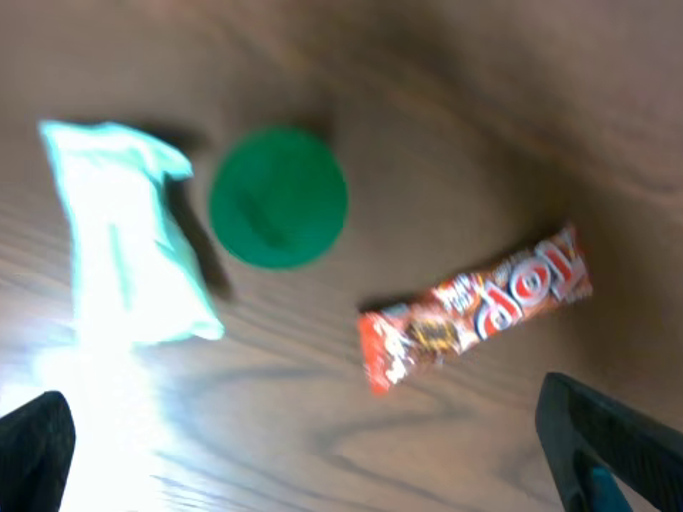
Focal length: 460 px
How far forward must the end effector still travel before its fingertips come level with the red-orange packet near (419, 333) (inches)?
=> About 7 in
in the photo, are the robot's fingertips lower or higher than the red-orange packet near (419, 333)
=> Lower
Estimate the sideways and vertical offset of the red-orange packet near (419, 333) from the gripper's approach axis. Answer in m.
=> 0.08 m to the right, 0.09 m down
